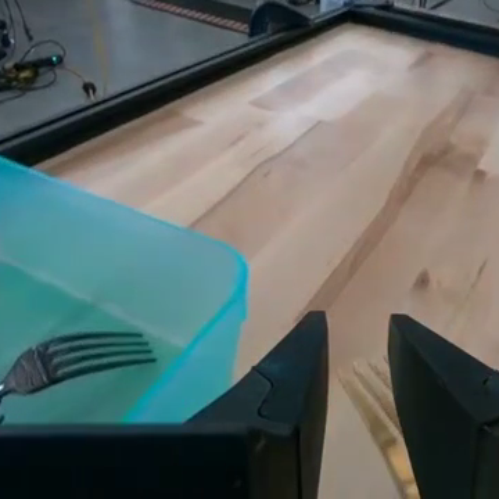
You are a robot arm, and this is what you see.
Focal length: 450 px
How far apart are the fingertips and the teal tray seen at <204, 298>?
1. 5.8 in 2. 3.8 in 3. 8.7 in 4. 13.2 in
2
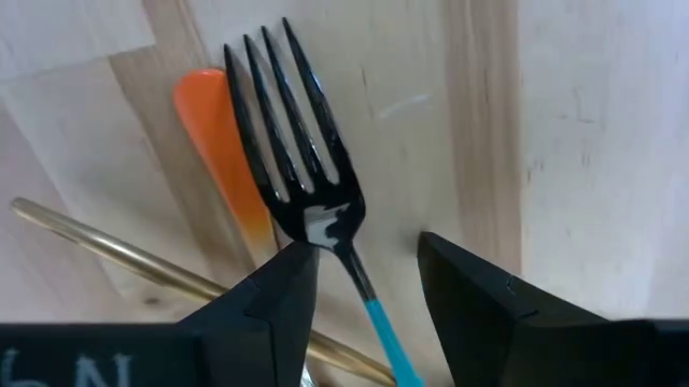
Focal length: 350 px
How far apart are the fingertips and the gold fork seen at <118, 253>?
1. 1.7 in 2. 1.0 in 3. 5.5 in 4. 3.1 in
4
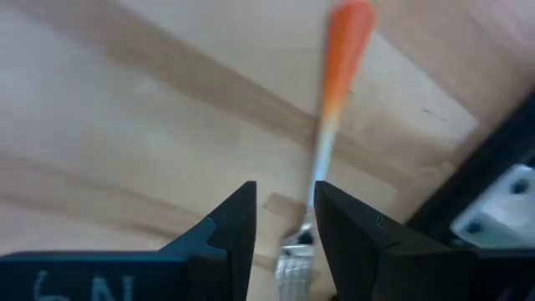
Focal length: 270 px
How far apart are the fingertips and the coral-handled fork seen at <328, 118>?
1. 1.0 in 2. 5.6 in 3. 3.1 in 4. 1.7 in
4
